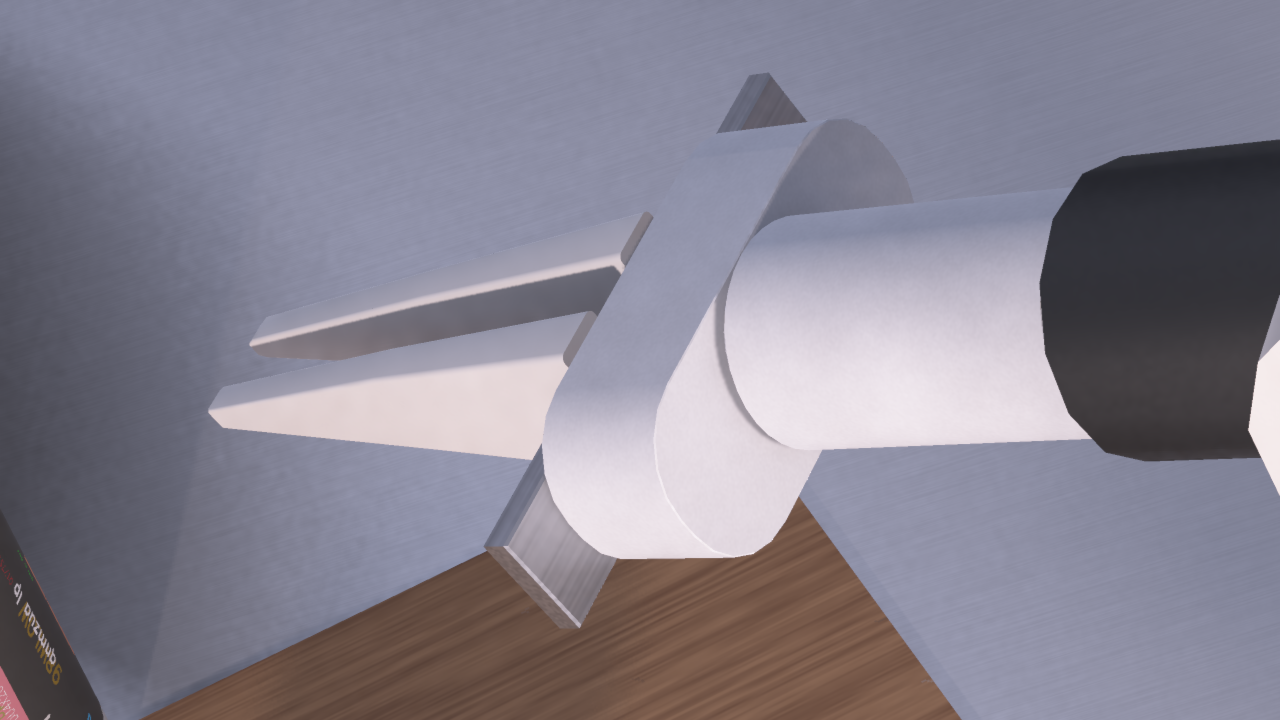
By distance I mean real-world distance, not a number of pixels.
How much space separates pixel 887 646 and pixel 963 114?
0.714 feet

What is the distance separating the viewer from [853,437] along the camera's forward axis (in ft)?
2.039

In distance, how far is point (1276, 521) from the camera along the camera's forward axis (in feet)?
3.057

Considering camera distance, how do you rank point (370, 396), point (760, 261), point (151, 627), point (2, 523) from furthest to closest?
point (151, 627) → point (2, 523) → point (370, 396) → point (760, 261)

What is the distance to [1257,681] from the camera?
0.894 metres

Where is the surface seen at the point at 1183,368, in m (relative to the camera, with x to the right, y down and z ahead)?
(0.083, 0.001, 0.557)

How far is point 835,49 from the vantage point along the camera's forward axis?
1.126 metres

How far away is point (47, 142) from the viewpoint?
1.195 meters

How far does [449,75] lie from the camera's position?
1167mm

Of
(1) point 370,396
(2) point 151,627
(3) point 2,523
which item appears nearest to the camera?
(1) point 370,396

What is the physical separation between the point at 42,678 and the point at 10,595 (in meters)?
0.027

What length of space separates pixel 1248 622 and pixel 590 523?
0.320 m

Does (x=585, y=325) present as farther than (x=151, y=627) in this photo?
No

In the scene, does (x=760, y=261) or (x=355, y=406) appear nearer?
(x=760, y=261)

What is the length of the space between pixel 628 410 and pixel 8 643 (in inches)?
13.09

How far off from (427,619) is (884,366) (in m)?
0.396

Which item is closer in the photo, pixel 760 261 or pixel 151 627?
pixel 760 261

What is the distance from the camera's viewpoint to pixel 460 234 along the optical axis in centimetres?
110.4

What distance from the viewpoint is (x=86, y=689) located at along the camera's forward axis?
950mm

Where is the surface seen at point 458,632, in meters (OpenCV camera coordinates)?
(-0.049, 0.073, 0.973)

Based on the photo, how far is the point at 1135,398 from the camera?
0.566 metres

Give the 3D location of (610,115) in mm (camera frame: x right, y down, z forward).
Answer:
(-9, -76, 1130)

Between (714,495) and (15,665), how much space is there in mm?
338
